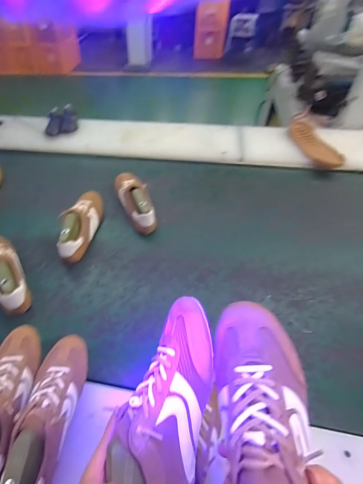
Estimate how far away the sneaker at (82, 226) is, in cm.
85.7
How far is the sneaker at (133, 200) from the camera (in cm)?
91.7
